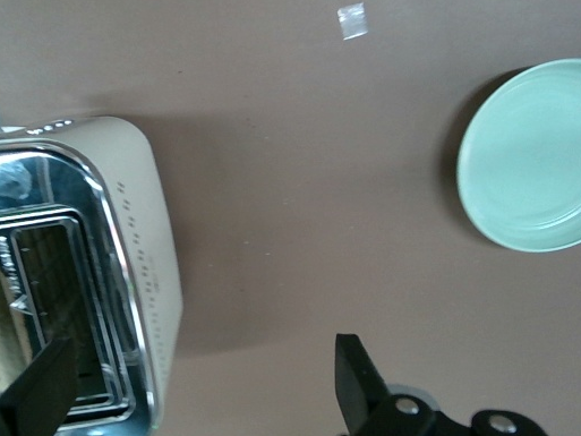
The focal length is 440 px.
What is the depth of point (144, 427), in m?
0.320
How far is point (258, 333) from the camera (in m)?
0.504
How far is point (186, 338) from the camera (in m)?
0.504
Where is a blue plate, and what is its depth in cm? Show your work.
Position in the image: (528, 146)
Edge pixels: (526, 71), (526, 250)
Span in the image = 250 - 71 = 179 px
Real span: about 18.8 cm
Depth = focal length * real span / span in the image = 440 * 18.8 / 179 = 46.2 cm
